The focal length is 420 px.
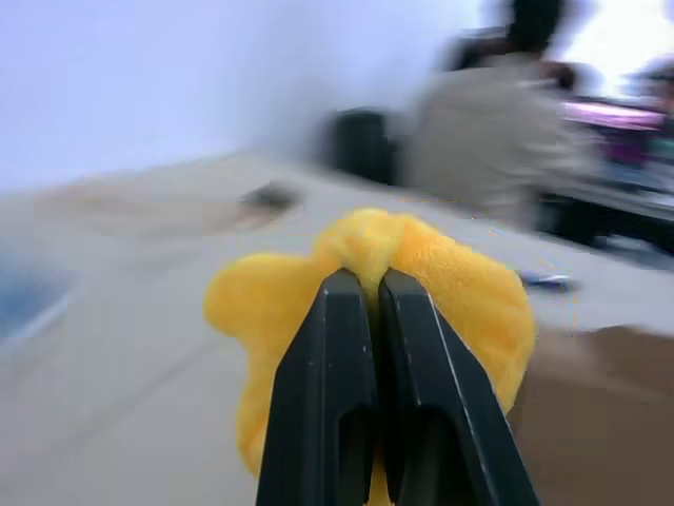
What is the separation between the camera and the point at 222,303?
117 millimetres

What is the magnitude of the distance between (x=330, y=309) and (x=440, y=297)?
0.042m

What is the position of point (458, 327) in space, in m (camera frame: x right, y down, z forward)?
(0.030, 0.018, 0.104)

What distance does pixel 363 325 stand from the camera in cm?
6.8

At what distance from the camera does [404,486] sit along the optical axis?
6.3cm

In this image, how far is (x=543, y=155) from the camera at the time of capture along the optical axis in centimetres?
91.3

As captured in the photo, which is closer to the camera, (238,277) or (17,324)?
(238,277)

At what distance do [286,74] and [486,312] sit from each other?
2.746 feet

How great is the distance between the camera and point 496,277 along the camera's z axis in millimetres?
109

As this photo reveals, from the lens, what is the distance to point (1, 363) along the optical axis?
263 mm

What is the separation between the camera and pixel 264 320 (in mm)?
110

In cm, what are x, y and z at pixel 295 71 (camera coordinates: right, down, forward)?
(-8.5, -37.6, 84.8)

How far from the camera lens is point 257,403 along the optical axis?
10.4 centimetres

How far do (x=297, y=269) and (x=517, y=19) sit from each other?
107.9 cm

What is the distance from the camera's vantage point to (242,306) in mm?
114

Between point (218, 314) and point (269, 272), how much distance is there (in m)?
0.020

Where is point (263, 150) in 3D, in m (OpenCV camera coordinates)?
(-0.152, -0.217, 0.863)

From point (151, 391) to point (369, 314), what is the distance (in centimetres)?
22.8

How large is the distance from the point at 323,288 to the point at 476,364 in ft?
0.099
